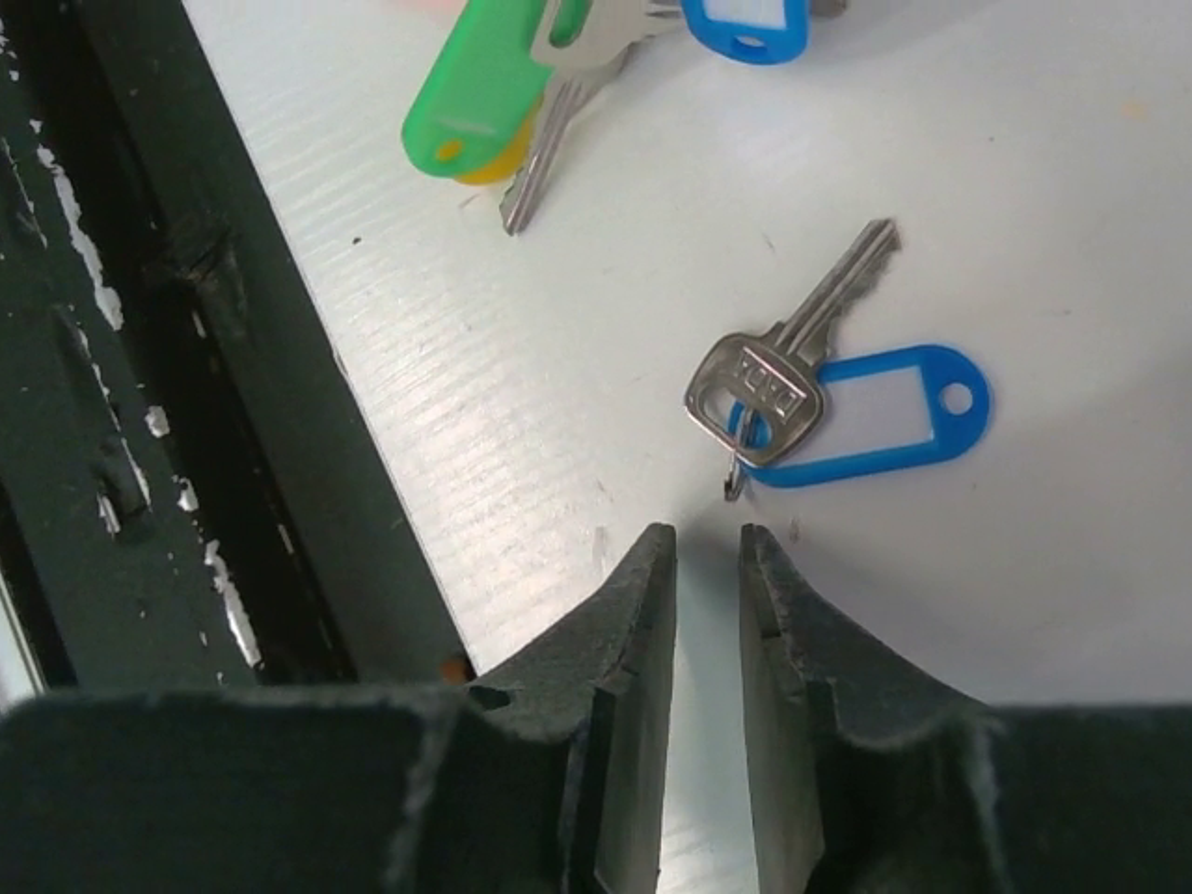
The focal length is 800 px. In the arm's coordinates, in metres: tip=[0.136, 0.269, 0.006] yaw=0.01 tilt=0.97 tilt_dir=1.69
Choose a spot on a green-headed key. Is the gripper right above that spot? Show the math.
Green-headed key: at (485, 82)
Spot straight below the gripper: (708, 538)
Offset right in the image ~ -0.034 m
Offset up in the image ~ 0.079 m
Image right, in the arm's axes = (cos(yaw), sin(yaw)) = (cos(0.01), sin(0.01)) = (1.000, 0.010)
Image up, in the arm's axes = (-sin(yaw), cos(yaw)) = (-0.010, 1.000)
Move = offset right * image right + offset up * image up = -0.034 * (1.000, 0.010) + 0.079 * (-0.010, 1.000) = (-0.035, 0.079) m
Target = tip + move = (0.136, 0.269) + (-0.035, 0.079) = (0.101, 0.348) m
Distance to move = sqrt((-0.035)**2 + 0.079**2) = 0.086 m
Lined up (within 0.02 m)? 0.086 >= 0.02, so no
